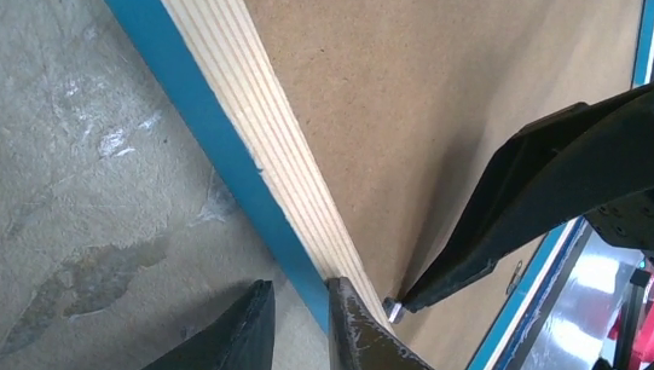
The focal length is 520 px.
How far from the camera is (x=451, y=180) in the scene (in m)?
0.217

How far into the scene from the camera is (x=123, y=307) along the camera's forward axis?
0.119m

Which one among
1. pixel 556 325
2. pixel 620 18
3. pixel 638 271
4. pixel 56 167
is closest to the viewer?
pixel 56 167

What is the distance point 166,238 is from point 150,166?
0.019 metres

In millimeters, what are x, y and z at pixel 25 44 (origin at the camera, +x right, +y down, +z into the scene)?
(-51, -24, 88)

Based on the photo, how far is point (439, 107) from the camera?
0.192 metres

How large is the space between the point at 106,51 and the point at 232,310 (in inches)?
2.31

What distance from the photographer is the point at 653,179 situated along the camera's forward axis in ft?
0.423

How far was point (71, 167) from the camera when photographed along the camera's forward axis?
100 mm

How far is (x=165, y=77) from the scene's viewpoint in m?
0.107

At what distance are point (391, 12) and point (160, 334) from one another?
0.363ft

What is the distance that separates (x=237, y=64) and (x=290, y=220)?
1.69 inches

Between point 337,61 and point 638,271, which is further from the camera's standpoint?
point 638,271

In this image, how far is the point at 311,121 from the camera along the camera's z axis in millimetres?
142

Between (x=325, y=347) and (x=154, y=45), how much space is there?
0.130m

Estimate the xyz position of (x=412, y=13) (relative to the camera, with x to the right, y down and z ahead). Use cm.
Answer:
(2.7, -5.3, 16.3)

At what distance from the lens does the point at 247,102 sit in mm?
113

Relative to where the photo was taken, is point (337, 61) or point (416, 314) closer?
point (337, 61)

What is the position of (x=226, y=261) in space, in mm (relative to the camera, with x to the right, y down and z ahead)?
(-27, 21, 140)

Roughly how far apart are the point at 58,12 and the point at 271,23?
0.047 metres

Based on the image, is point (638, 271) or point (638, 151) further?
point (638, 271)

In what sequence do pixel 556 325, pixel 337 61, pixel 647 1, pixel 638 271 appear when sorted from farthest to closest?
pixel 638 271 → pixel 556 325 → pixel 647 1 → pixel 337 61

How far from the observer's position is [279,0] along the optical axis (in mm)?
123
